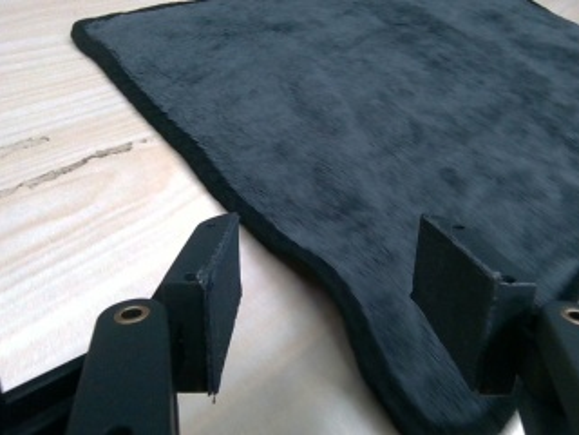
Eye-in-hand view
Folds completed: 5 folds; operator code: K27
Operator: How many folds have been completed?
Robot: 5 folds
Operator: Depth to the cloth at (417,116), please. Measure in centimetres.
Robot: 23.7 cm
Operator: checking depth order, point (523,379) or point (511,31) nearer the camera?
Robot: point (523,379)
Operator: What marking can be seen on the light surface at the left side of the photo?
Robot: There is a dark, jagged, crack-like line running across the pale wood grain.
Operator: Quick one: point (386,348) or point (527,390), which is farther out from the camera?
Robot: point (386,348)
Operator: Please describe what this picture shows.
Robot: A robot gripper with two dark jaws is held over a fuzzy dark grey cloth with a black border, lying on a pale wood-grain surface.
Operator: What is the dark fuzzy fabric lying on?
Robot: A pale wood-grain surface
Operator: Estimate the camera's range to point (174,158). Measure in centimetres.
Robot: 18.9 cm
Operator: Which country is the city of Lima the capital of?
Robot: Peru
